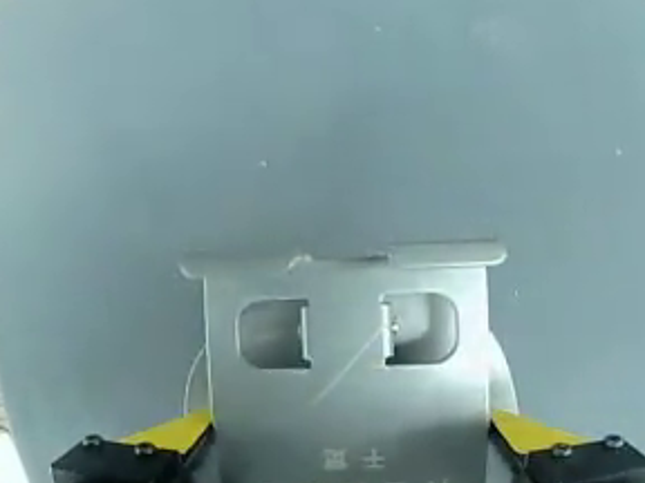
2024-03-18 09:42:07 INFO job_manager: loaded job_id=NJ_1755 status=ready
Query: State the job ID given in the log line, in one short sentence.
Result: The job ID is NJ_1755.
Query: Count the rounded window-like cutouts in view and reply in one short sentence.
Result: There are two rounded cutouts.
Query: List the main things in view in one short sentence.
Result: A silver metal stand-like object, two yellow and black gripper fingers and a grey-blue surface are in view.
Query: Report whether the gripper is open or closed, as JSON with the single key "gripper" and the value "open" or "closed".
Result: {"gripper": "open"}
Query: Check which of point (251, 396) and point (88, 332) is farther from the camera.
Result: point (88, 332)
